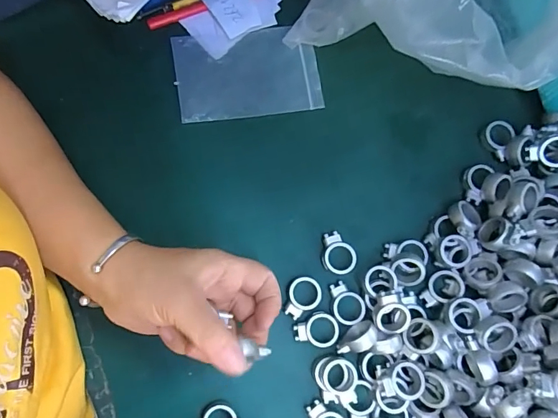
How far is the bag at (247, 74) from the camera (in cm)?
36.4
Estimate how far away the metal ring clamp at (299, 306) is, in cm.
32.7
